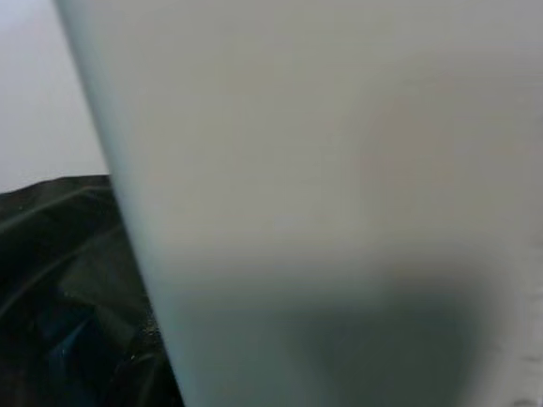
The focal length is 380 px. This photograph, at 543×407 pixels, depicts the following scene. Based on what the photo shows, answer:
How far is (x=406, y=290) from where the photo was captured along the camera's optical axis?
0.201 feet

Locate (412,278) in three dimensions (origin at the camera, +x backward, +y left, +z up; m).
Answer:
(-0.060, -0.023, -0.012)

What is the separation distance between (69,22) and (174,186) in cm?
2.9

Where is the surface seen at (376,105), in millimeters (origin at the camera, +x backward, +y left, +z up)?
(-51, -14, 13)

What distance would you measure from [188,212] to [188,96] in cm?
1.8

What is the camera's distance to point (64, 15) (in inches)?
2.28

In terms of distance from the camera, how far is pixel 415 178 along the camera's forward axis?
5.4cm

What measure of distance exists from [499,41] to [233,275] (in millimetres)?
51

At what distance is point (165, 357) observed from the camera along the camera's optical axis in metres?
0.067

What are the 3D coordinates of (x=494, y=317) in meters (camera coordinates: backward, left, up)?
(-0.061, -0.037, -0.019)

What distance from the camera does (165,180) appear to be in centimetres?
6.0

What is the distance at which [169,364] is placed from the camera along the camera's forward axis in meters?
0.067

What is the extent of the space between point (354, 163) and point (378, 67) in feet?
0.044

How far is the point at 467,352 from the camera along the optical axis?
0.209 feet

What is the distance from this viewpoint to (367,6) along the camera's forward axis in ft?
0.154

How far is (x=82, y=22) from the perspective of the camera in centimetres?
5.4

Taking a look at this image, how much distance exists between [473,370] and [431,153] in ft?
0.132
